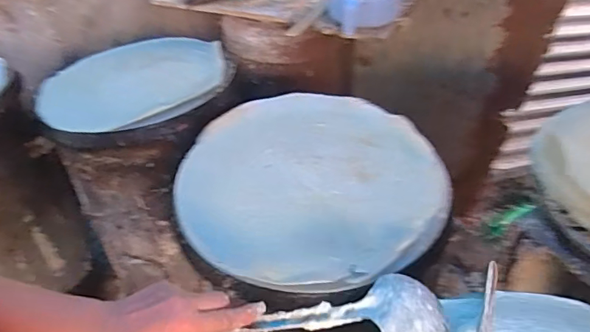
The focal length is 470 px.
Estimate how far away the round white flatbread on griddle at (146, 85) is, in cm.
92.6
